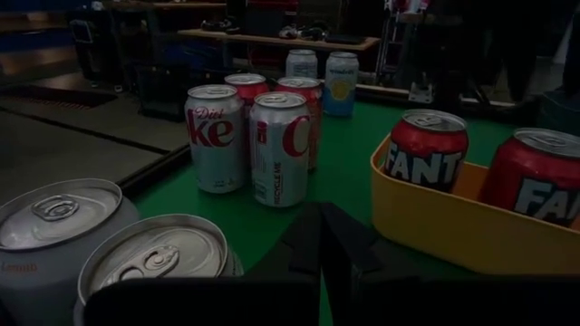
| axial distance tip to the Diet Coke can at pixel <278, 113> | 19.4 centimeters |
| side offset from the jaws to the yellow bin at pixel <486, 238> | right: 14.6 centimeters |
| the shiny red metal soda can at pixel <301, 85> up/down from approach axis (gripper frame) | up: 2.5 centimeters |
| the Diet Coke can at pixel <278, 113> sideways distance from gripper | left: 2.4 centimeters |
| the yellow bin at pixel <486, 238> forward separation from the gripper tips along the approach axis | 10.5 centimeters |
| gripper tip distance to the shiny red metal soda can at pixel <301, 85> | 28.0 centimeters |
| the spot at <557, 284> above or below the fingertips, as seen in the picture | below |
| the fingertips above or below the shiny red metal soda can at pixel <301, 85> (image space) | below |
